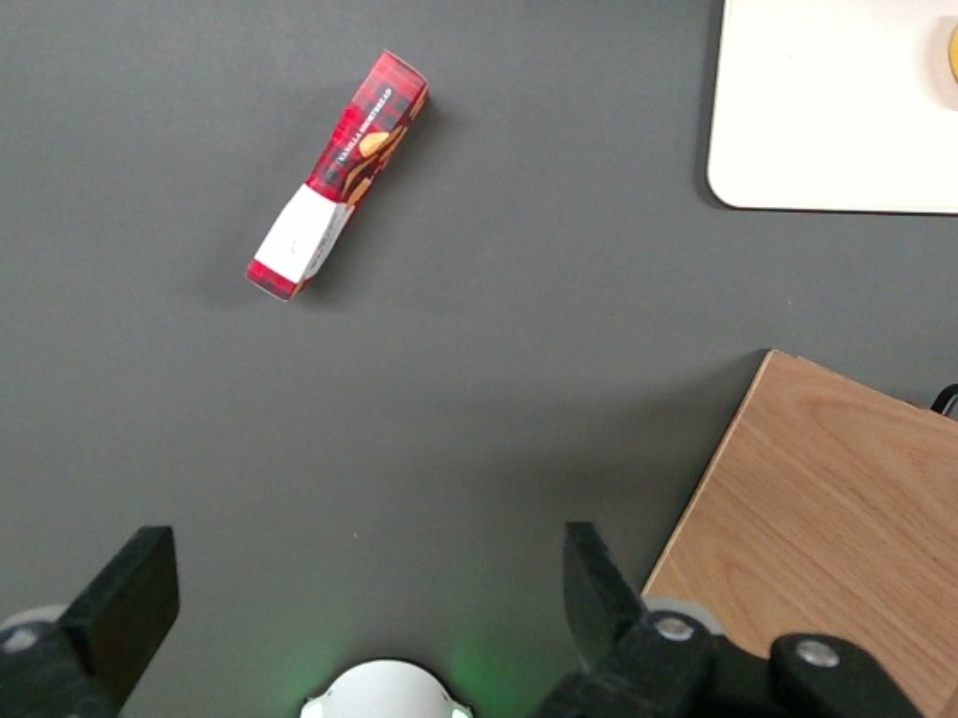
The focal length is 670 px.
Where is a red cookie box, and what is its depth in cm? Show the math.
Location: (341, 173)
Endpoints: (267, 292), (410, 66)
Span in pixels = sqrt((410 - 267)**2 + (292 - 66)**2) = 267 px
True span ~ 20.4 cm
Depth = focal length * true span / span in pixels = 670 * 20.4 / 267 = 51.2 cm
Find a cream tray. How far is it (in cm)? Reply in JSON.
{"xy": [838, 50], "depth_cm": 59.2}
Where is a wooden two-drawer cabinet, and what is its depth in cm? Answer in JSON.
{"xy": [821, 530], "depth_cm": 48.9}
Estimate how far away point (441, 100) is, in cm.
59.5
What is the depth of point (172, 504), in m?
0.660
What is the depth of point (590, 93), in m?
0.594
